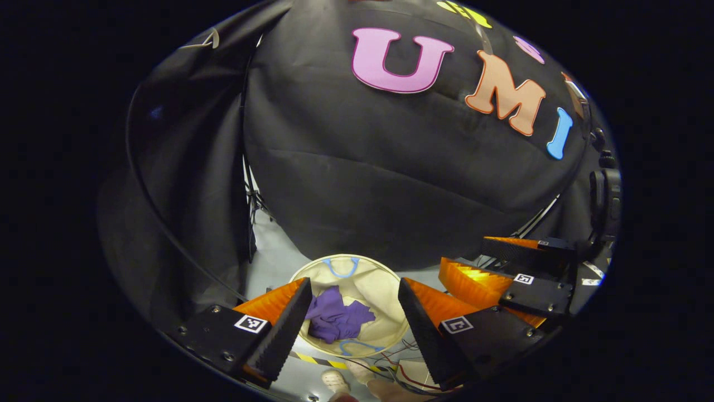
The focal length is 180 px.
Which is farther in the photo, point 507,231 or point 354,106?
point 507,231

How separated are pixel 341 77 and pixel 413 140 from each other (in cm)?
30.2

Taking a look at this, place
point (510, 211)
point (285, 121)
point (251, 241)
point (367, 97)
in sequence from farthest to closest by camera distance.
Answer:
point (251, 241) > point (510, 211) > point (285, 121) > point (367, 97)

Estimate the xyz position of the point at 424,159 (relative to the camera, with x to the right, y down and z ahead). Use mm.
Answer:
(205, -156, 497)

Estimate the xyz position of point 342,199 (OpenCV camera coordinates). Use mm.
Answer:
(-49, -23, 613)

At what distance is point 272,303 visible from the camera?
0.320 ft

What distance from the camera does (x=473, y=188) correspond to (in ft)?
1.723

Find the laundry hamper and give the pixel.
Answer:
(385, 284)

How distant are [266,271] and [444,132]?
3.545 ft

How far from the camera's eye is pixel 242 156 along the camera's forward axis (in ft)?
1.902

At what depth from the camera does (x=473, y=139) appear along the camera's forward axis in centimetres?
42.4

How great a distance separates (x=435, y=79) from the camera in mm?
343

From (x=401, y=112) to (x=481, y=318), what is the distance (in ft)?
1.711

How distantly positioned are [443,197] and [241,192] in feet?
2.596

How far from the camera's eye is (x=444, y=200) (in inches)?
22.47

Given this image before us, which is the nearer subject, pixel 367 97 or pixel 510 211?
pixel 367 97

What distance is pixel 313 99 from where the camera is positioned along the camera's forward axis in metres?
0.434

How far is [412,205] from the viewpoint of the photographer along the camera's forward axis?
60.1 centimetres
